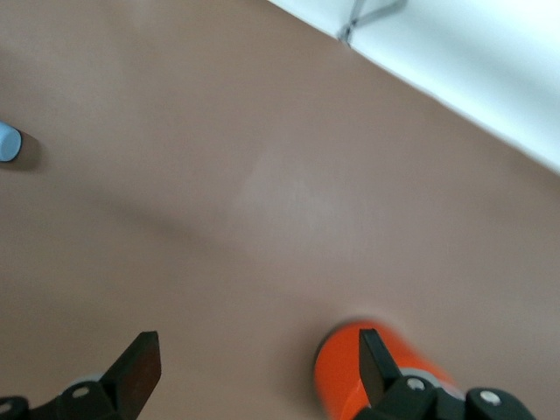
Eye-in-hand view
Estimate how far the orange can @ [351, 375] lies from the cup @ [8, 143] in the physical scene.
About 62.1 centimeters.
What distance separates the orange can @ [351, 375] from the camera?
I'd say 47.9 centimeters.
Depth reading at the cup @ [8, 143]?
It's about 51.6 centimeters away.
